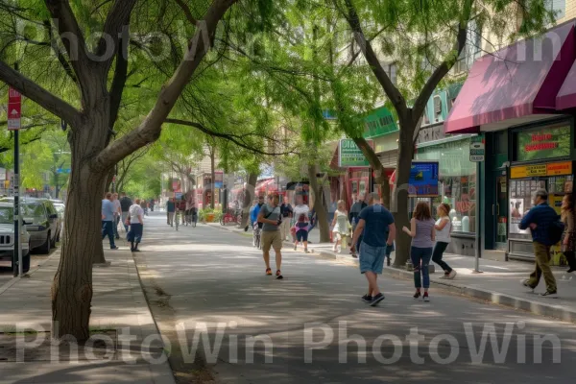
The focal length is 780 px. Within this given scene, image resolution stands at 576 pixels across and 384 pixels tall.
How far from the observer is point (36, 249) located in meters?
24.6

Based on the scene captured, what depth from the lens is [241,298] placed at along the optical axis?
42.9ft

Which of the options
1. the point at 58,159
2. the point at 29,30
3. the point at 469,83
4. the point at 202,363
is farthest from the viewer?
the point at 58,159

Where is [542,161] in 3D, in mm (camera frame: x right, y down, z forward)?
(6292, -747, 19141)

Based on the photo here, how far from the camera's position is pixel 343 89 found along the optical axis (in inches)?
680

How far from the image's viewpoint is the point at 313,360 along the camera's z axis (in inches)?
314

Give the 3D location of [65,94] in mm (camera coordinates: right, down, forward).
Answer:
(-5294, -2321, 18469)

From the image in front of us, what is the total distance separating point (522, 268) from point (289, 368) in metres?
12.4

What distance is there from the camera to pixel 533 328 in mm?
10359

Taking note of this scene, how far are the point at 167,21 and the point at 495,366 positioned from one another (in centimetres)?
878

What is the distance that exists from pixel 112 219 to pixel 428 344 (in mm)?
17554

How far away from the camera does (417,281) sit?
13203 millimetres

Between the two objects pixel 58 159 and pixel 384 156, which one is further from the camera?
pixel 58 159

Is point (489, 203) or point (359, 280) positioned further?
point (489, 203)

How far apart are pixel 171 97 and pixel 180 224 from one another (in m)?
51.8

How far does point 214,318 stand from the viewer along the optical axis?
1084cm

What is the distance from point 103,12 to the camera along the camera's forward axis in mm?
15039

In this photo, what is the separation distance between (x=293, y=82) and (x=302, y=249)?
15.2m

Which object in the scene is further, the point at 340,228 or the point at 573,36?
the point at 340,228

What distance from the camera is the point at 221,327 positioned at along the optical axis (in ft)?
32.9

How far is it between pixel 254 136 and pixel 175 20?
3.02m

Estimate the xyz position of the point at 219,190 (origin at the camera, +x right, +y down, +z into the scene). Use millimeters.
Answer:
(-7038, -148, 79500)

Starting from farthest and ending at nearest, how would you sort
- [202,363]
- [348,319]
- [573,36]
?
[573,36]
[348,319]
[202,363]
